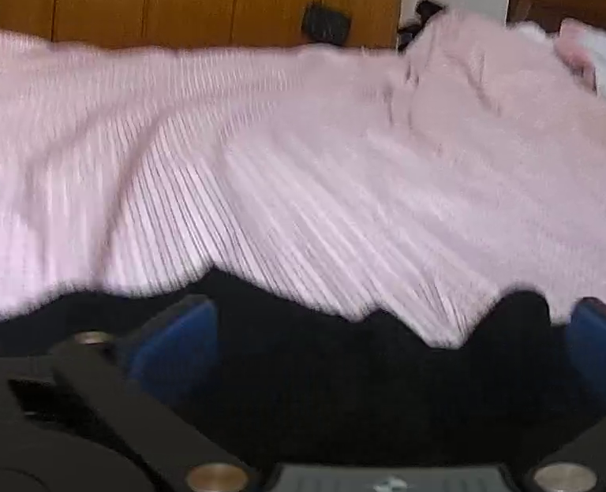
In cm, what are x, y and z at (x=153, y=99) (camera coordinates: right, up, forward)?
(-21.1, 19.9, 79.8)

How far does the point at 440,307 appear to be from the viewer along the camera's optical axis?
0.373 m

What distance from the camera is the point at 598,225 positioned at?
0.522 m

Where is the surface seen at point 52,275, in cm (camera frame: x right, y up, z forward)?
(-15.3, -2.0, 34.2)

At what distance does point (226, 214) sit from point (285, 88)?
56.4 centimetres

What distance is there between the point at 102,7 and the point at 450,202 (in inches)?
96.53

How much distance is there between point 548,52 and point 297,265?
1105 millimetres

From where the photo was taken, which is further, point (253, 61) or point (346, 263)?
point (253, 61)

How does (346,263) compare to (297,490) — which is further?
(346,263)

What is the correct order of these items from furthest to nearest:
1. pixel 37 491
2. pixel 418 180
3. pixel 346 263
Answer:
pixel 418 180 → pixel 346 263 → pixel 37 491

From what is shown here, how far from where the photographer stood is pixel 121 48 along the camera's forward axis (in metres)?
2.573

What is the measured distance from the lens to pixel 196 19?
2.626 metres

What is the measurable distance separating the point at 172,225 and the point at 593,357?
1.124 ft

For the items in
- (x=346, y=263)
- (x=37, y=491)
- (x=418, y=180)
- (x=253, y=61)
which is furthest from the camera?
(x=253, y=61)

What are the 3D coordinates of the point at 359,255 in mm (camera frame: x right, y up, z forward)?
(40, -6, 421)

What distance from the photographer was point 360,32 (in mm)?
2954

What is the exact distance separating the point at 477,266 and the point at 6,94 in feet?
2.256

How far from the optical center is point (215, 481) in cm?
7.1

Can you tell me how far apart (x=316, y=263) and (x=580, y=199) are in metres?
0.331

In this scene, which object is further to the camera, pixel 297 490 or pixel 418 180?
pixel 418 180

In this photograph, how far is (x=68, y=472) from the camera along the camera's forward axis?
6.9 cm

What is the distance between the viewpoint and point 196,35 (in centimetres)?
265.7

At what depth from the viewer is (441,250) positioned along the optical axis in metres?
0.440
